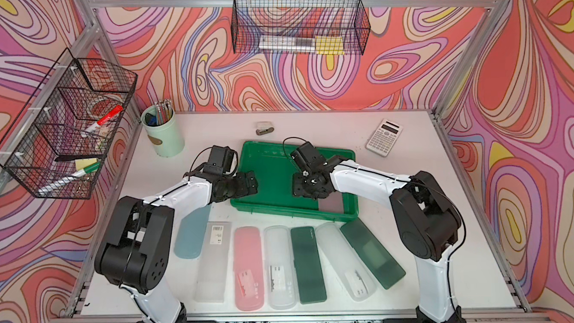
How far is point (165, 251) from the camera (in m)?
0.504
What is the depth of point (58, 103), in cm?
76.7
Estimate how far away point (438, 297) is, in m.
0.606
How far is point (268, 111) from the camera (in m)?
1.269
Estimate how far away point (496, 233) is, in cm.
96.0
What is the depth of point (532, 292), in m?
0.838
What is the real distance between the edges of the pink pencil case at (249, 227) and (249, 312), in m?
0.222
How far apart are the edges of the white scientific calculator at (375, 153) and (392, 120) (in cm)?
16.5
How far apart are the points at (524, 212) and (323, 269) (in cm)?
56.2
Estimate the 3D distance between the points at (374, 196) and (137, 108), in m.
0.970
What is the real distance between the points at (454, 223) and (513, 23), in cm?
69.0
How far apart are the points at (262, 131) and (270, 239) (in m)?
0.415
